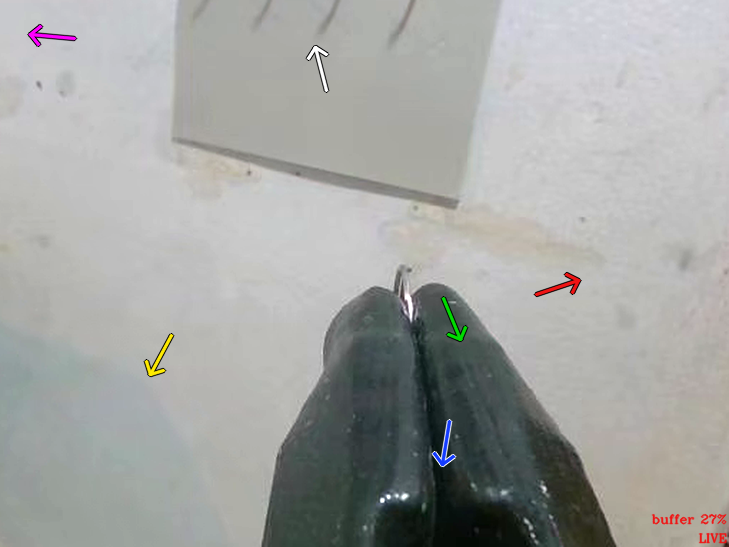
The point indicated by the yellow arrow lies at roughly 67 centimetres from the camera.
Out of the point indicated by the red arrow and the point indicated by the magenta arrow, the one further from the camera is the point indicated by the magenta arrow.
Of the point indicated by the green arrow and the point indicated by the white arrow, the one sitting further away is the point indicated by the white arrow.
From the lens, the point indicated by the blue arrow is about 6 centimetres away.
